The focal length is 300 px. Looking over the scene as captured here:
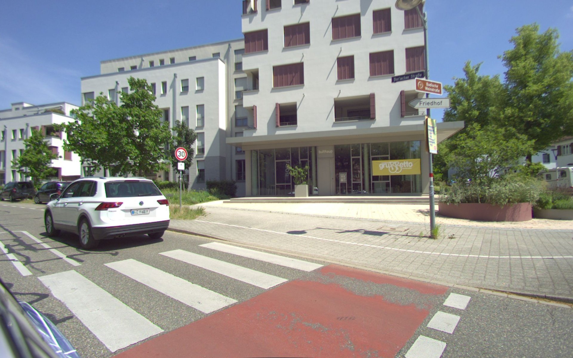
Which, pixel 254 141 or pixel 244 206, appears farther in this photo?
pixel 254 141

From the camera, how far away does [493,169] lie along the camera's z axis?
11.3 metres

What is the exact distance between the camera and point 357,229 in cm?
892

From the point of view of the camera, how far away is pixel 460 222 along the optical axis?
9.95 meters

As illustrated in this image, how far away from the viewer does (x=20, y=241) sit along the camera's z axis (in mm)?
7748

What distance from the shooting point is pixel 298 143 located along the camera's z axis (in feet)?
70.2

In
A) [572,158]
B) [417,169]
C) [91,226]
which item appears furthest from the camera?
[572,158]

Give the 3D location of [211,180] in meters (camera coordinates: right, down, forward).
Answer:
(-7.24, 0.26, 30.47)

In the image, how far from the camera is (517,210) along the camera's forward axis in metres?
10.0

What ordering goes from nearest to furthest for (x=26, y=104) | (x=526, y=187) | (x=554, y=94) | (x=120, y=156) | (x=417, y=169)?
(x=526, y=187) < (x=120, y=156) < (x=417, y=169) < (x=554, y=94) < (x=26, y=104)

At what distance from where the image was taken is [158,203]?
21.9ft

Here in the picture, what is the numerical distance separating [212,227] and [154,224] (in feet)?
10.4

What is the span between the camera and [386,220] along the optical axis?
427 inches

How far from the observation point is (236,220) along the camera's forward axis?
11.4 metres

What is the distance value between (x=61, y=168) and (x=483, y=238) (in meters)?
50.4

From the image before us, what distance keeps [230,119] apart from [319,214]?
69.8 ft

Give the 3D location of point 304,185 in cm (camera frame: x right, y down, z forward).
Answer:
(153, 47, 1994)

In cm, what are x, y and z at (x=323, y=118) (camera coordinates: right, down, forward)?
(294, -409, 2107)

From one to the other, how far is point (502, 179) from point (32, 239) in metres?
15.2

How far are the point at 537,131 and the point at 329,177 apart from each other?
14643 millimetres

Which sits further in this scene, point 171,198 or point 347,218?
point 347,218

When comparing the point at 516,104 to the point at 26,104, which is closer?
the point at 516,104

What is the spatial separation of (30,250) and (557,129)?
27.8 m
